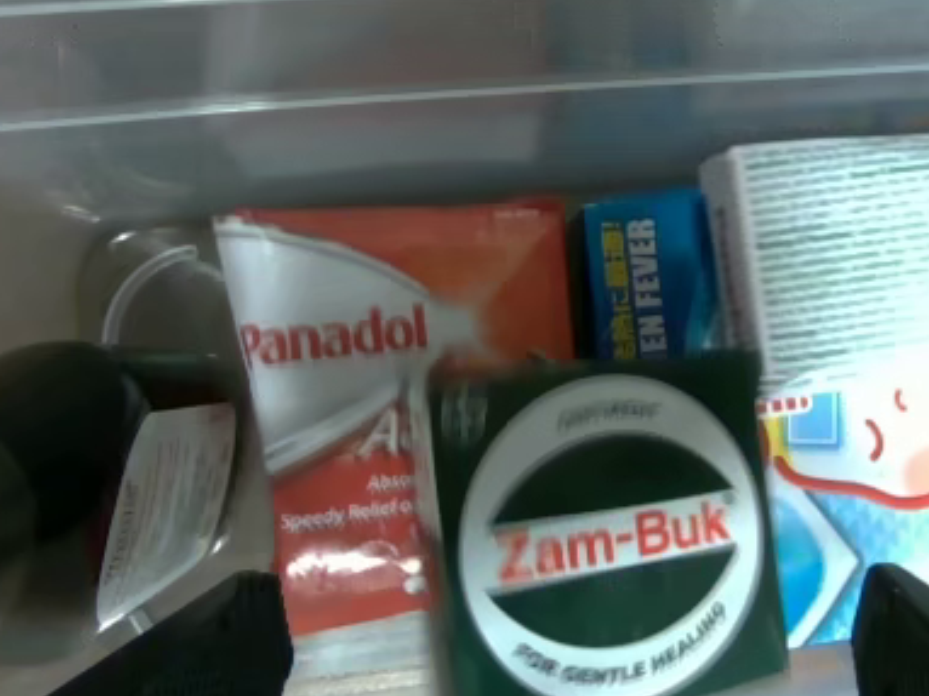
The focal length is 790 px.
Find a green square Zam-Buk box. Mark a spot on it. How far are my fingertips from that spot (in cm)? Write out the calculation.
Where the fingertips would meet: pixel (544, 611), depth ≈ 9.5 cm
Green square Zam-Buk box: pixel (597, 488), depth ≈ 13.4 cm
Forward = object depth - fingertip depth = 13.4 - 9.5 = 3.9 cm
Right of the fingertips ≈ 0.9 cm
Down from the fingertips ≈ -0.7 cm
Straight-line distance = sqrt(forward^2 + right^2 + down^2) = sqrt(3.9^2 + 0.9^2 + (-0.7)^2) = 4.1 cm
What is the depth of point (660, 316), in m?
0.167
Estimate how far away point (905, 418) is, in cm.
17.2
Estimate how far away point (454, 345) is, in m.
0.153
